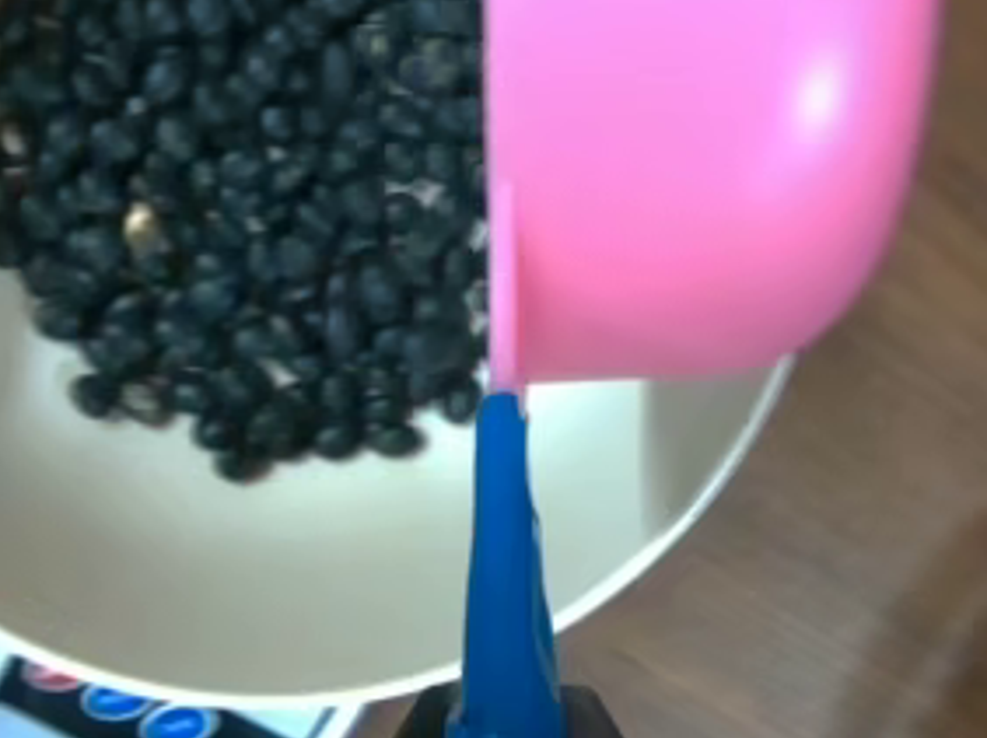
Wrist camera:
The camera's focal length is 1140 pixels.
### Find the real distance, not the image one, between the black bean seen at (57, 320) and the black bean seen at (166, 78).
about 0.050 metres

